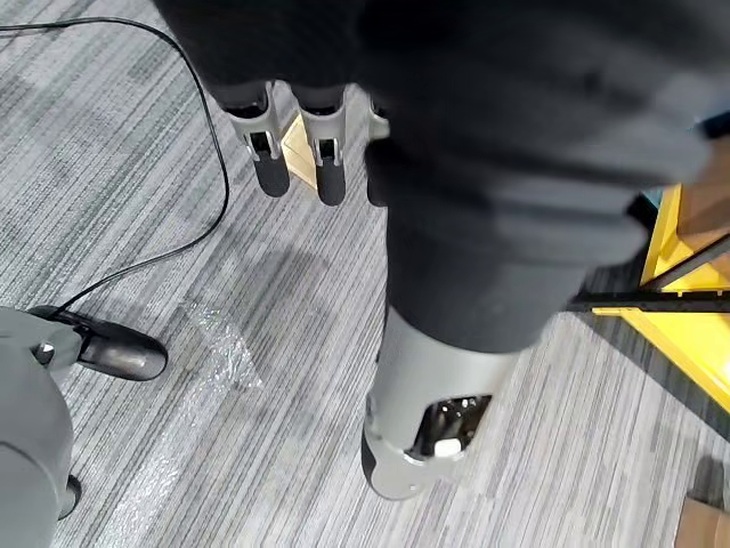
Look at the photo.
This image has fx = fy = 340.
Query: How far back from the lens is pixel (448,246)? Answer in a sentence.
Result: Its depth is about 2.8 inches.
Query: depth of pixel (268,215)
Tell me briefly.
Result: Depth: 25.6 inches.
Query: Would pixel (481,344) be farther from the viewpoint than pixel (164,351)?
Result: No.
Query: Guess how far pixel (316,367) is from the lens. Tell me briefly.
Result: 25.9 inches, roughly.
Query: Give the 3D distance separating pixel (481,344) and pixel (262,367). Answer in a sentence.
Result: I get 23.6 inches.
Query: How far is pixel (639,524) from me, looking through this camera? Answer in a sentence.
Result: The camera is 35.0 inches from pixel (639,524).
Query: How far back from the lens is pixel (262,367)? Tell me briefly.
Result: About 24.5 inches from the camera.
